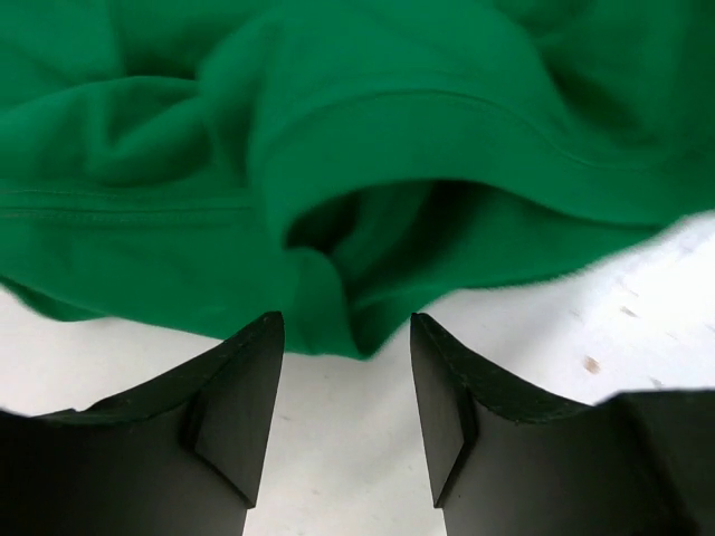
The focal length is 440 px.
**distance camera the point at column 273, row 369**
Approximately 0.135 metres.

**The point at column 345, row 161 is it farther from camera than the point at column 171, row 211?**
Nope.

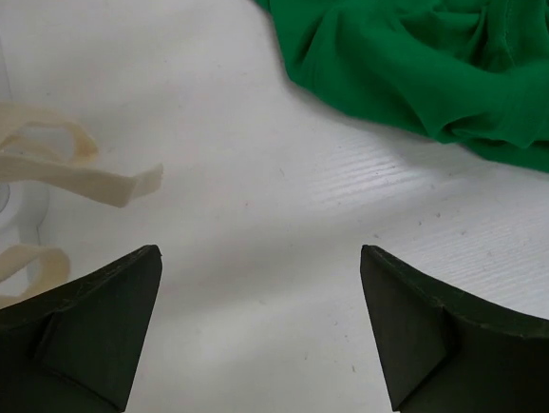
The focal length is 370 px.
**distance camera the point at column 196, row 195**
Approximately 0.274 metres.

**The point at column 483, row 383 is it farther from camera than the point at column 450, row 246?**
Nope.

